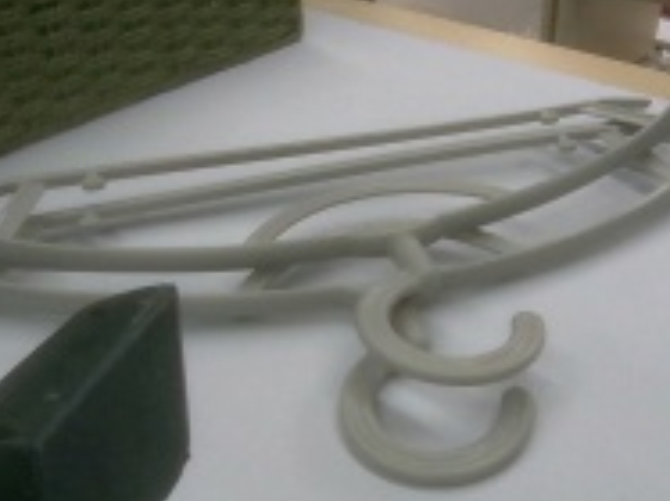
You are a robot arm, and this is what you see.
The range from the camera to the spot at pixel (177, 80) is 49.6 cm.
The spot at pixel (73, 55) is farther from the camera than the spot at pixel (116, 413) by 36.0 cm.
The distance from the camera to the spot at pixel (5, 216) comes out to 35.5 cm.
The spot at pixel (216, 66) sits 51.4 cm from the camera.
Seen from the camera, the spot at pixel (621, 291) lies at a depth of 30.5 cm.
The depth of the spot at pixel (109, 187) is 39.9 cm.
